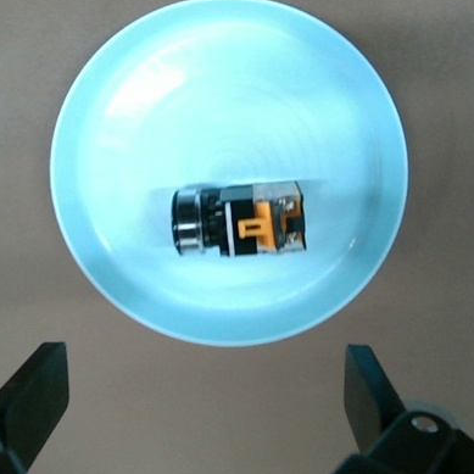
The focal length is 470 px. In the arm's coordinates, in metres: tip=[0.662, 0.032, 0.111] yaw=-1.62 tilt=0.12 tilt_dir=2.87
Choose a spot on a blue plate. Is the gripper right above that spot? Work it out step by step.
Blue plate: at (222, 89)
Where the gripper would land: (222, 261)
Gap right in the image ≈ 0.002 m
Gap up in the image ≈ 0.096 m
Image right, in the arm's axes = (cos(yaw), sin(yaw)) = (cos(-1.62), sin(-1.62)) = (-0.049, -0.999)
Image up, in the arm's axes = (-sin(yaw), cos(yaw)) = (0.999, -0.049)
Move = gap right * image right + gap up * image up = 0.002 * (-0.049, -0.999) + 0.096 * (0.999, -0.049) = (0.096, -0.007) m
Goal = tip + move = (0.662, 0.032) + (0.096, -0.007) = (0.758, 0.025) m
Length of the move = sqrt(0.096^2 + (-0.007)^2) = 0.096 m
Lined up (within 0.02 m)? 0.096 >= 0.02, so no
